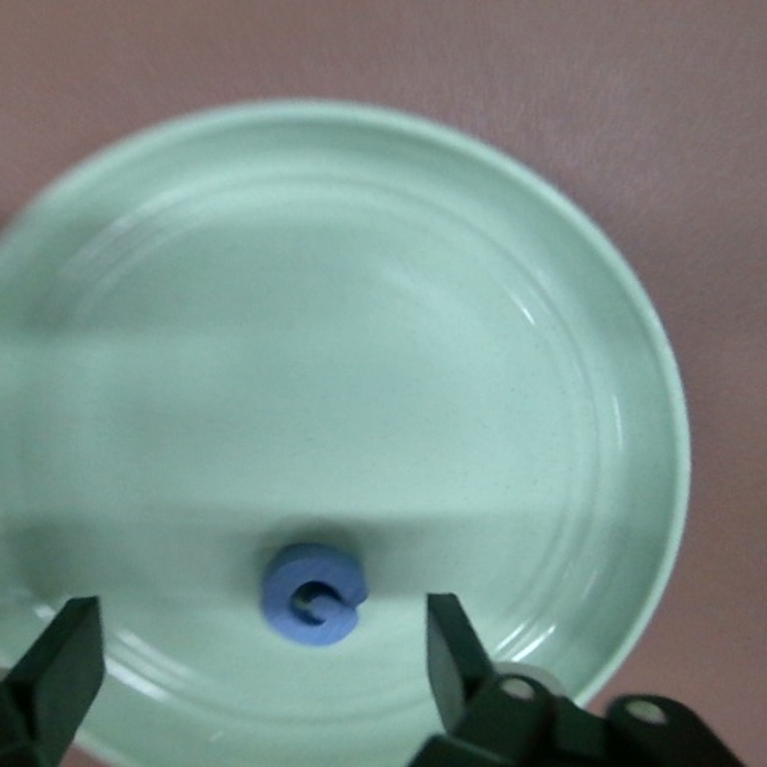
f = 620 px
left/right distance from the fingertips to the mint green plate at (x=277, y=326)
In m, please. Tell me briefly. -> Estimate: 0.004m to the right.
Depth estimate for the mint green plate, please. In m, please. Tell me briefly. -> 0.169m, roughly.
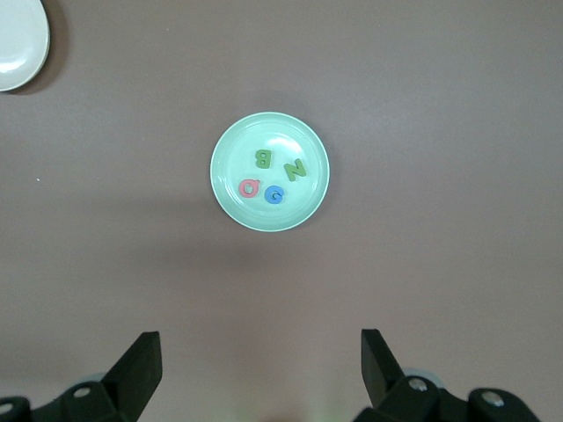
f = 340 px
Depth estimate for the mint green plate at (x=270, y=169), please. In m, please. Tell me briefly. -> 0.585m, roughly.
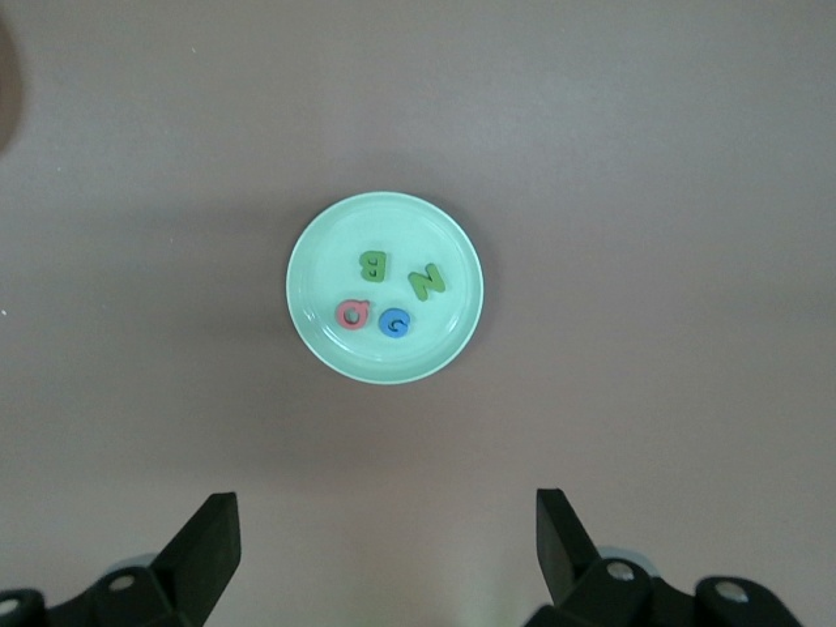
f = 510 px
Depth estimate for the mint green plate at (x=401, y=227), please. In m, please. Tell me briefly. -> 0.511m, roughly.
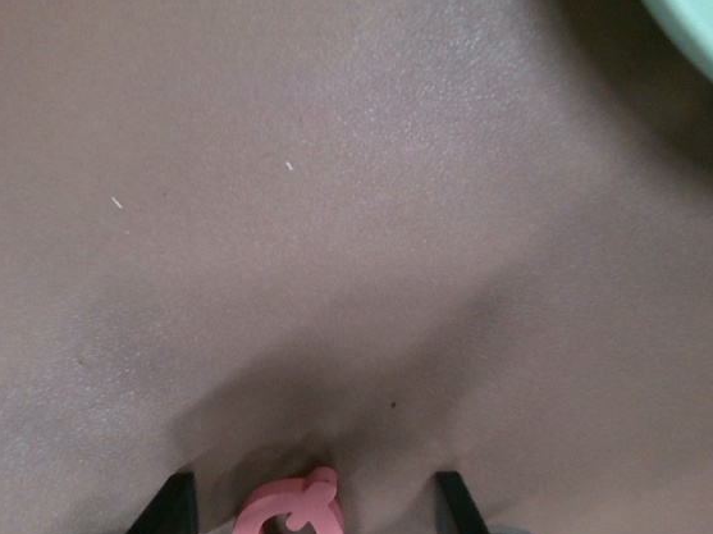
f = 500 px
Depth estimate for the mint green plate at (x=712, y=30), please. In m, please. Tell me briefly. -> 0.103m, roughly.
